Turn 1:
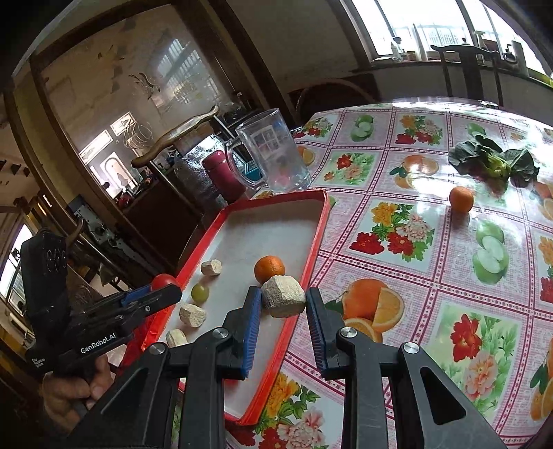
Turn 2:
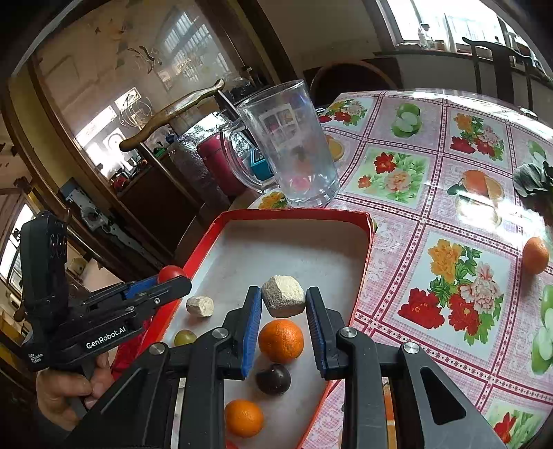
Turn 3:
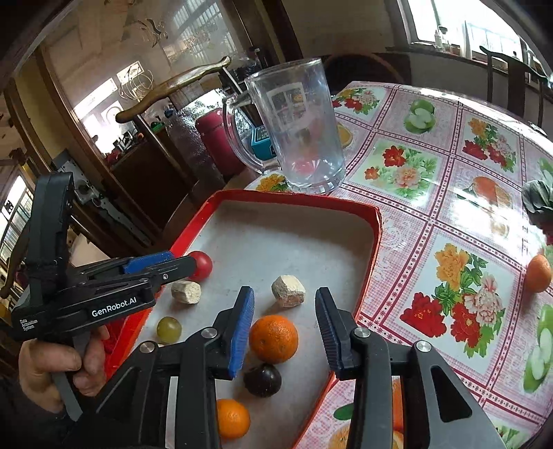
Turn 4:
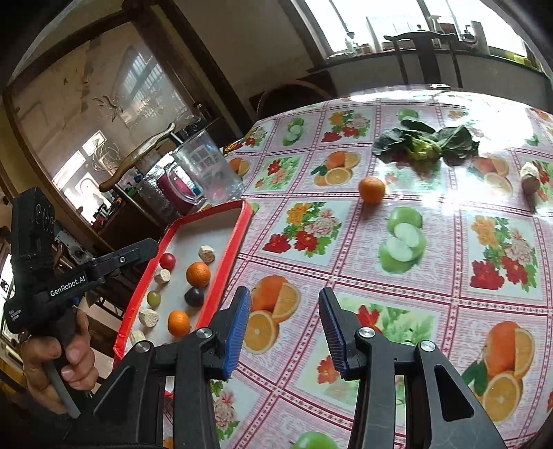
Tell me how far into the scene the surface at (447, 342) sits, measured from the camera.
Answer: about 11.6 cm
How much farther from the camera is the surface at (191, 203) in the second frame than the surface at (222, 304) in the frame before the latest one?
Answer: 43.6 cm
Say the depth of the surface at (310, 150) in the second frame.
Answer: about 22.4 cm
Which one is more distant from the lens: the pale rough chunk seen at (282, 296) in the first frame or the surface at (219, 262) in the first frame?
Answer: the surface at (219, 262) in the first frame
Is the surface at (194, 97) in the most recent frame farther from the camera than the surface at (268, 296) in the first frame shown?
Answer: yes
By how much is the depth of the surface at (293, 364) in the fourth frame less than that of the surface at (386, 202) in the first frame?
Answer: 9.9 cm
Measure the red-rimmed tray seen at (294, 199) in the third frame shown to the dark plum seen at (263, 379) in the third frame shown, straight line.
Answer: about 16.9 cm
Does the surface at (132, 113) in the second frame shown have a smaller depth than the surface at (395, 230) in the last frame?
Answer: no
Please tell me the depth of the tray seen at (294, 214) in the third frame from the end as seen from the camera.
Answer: about 24.0 cm
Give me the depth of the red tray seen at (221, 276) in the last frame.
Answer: about 25.3 cm
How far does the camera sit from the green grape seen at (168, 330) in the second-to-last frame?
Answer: about 17.1 cm
